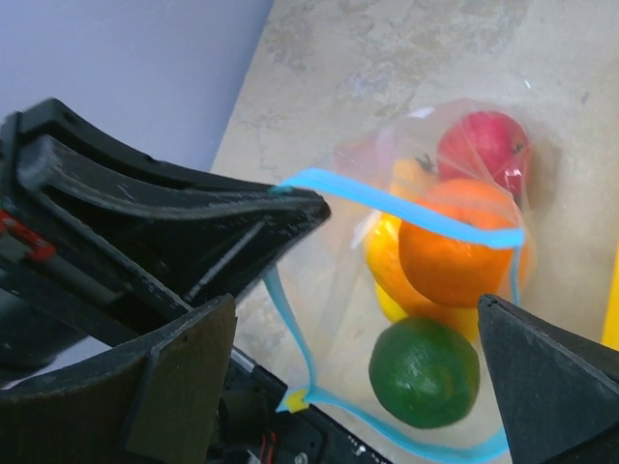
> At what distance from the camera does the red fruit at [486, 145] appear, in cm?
32.0 cm
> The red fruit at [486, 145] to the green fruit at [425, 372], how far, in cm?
18.2 cm
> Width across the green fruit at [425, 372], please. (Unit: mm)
63 mm
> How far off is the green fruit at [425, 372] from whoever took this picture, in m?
0.226 m
